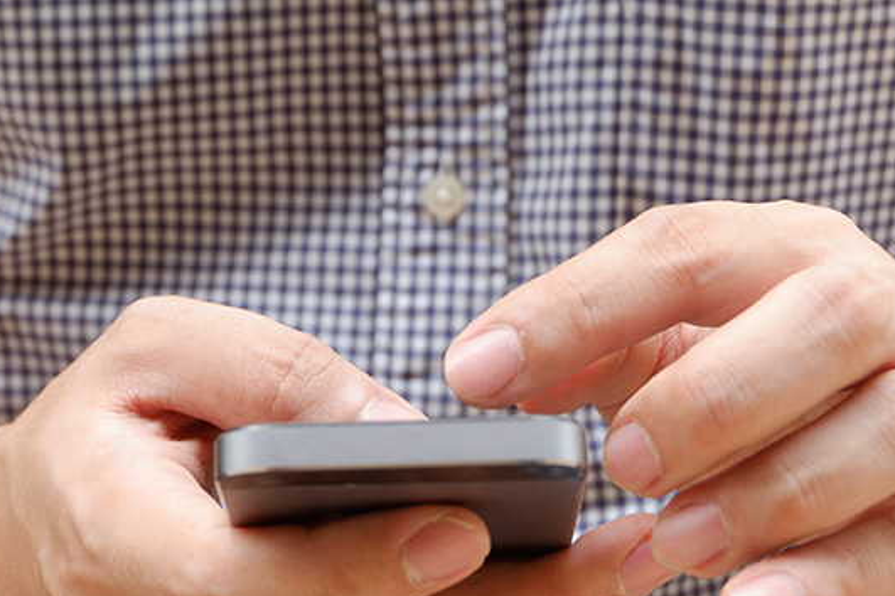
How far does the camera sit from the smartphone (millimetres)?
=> approx. 218 mm
